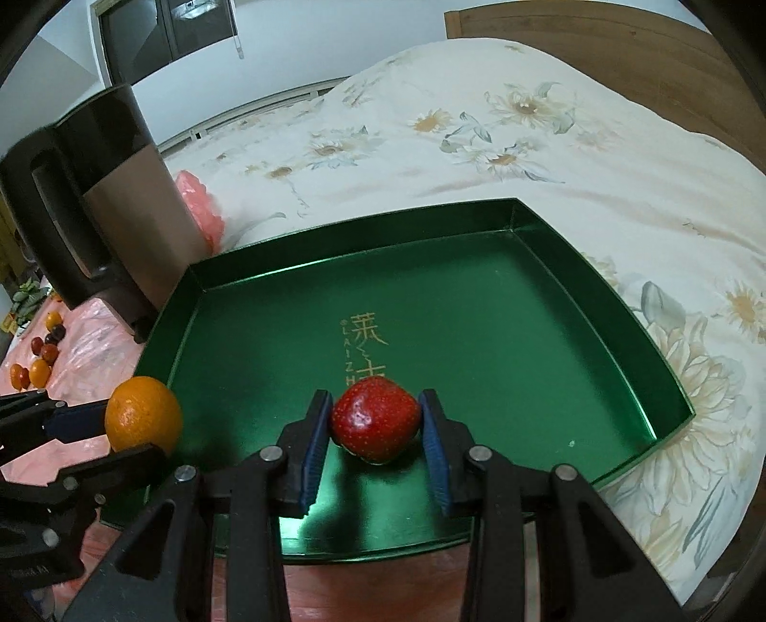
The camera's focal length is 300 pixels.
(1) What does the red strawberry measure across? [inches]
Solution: 1.2 inches
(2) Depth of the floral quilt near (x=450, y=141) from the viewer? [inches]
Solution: 15.2 inches
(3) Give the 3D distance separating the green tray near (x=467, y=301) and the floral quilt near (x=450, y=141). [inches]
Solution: 13.4 inches
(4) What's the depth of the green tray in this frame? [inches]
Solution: 7.3 inches
